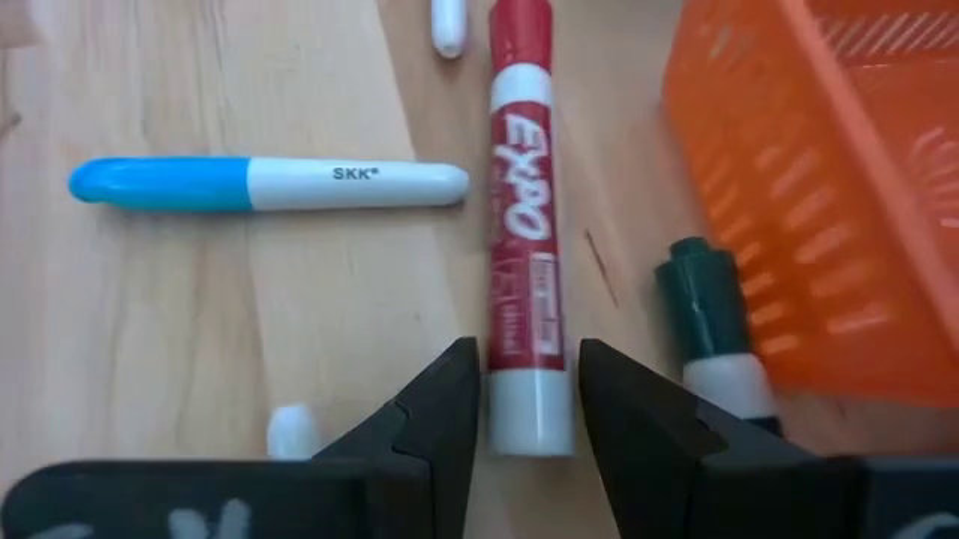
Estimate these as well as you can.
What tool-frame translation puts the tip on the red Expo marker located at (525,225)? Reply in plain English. The fingertips need to go 0.001 metres to the left, 0.028 metres up and 0.006 metres forward.
